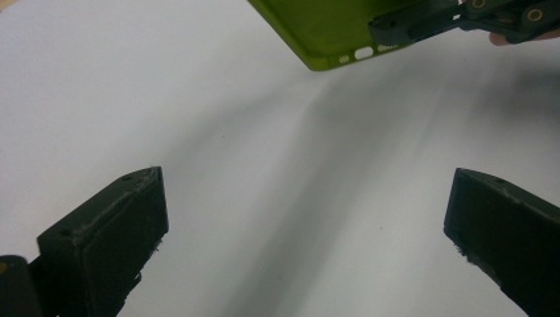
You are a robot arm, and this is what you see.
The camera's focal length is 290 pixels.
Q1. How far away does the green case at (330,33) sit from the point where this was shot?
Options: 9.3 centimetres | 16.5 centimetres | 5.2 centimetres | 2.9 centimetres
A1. 16.5 centimetres

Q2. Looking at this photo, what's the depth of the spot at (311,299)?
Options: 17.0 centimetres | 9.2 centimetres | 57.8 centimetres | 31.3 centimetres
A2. 17.0 centimetres

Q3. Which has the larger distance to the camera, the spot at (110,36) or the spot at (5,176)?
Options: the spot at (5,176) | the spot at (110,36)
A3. the spot at (110,36)

